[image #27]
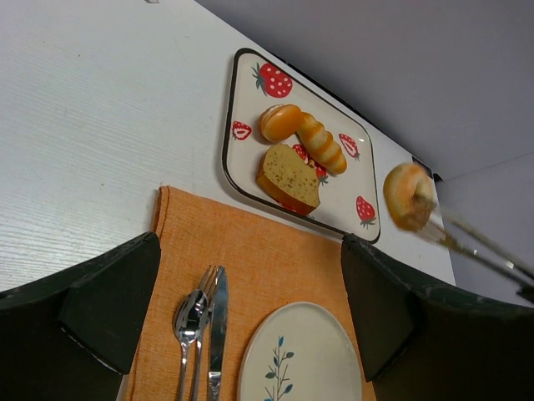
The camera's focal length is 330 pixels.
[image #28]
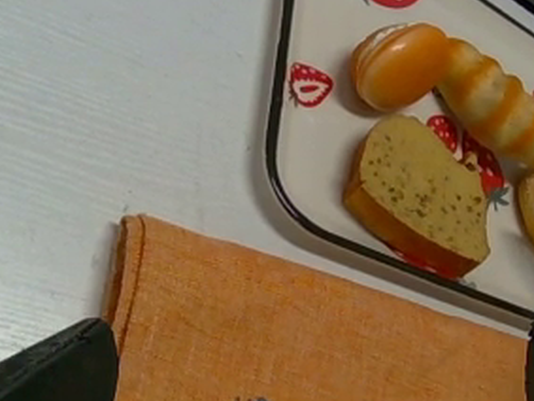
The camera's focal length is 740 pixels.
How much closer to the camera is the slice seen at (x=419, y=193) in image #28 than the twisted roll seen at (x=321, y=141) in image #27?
7.3 centimetres
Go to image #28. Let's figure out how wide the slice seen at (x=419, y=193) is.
11.2 centimetres
